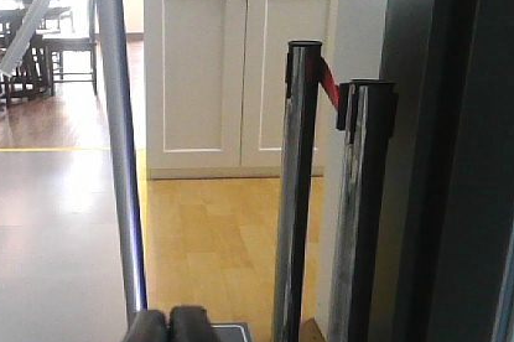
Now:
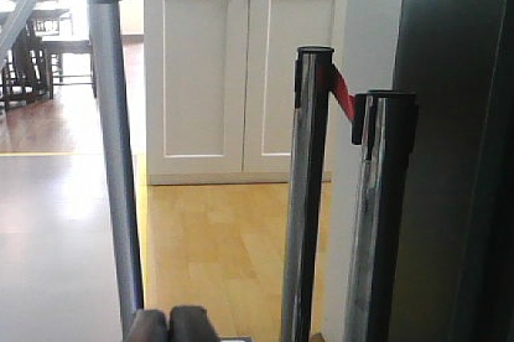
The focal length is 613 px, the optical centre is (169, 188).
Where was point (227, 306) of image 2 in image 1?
[223, 294]
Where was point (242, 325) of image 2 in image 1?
[238, 311]
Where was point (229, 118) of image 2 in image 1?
[227, 113]
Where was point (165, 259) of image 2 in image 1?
[164, 249]
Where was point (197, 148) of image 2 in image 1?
[195, 142]
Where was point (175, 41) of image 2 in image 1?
[174, 38]
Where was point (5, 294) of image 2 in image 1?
[9, 282]
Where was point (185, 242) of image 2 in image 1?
[183, 233]
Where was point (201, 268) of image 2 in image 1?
[198, 258]
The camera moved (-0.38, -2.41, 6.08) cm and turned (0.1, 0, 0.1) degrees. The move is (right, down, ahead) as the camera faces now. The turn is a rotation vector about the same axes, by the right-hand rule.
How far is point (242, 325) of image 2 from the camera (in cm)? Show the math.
In image 1: (238, 311)
Lens distortion: small
Corrected for the turn = (238, 311) rotated by (-0.1, 0, -0.1) degrees = (238, 312)
Disparity in y = 312 − 325 = -13 px
Pixels from centre = 312 − 188 = 124 px
Depth = (focal length × move down − pixels from centre × move ahead) / disparity = (613 × (-2.41) − 124 × 6.08) / (-13) = (-1477.33 − 753.92) / (-13) = -2231.25 / (-13) = 171.6 cm
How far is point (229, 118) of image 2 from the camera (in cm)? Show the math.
In image 1: (227, 113)
Lens distortion: small
Corrected for the turn = (227, 113) rotated by (-0.1, 0, -0.1) degrees = (227, 114)
Disparity in y = 114 − 118 = -4 px, too small to triangulate
Depth ≈ 263.4 cm
